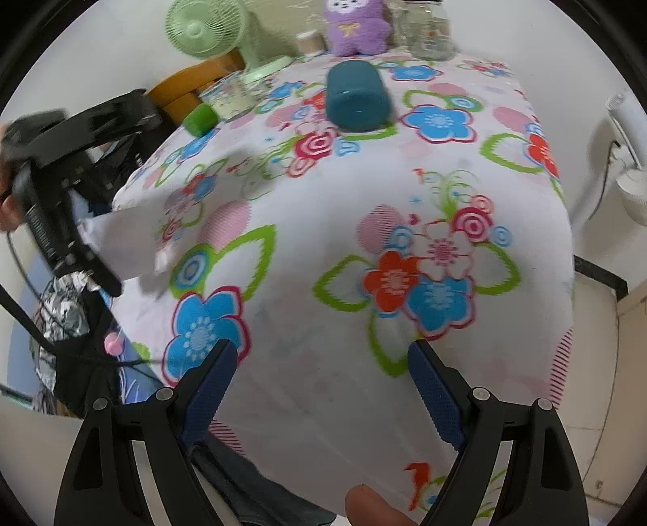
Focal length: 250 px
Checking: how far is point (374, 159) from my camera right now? Roughly 192 millimeters from the viewpoint.
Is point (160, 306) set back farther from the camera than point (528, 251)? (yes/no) yes
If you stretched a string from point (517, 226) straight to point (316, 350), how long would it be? Close to 156 millimeters.
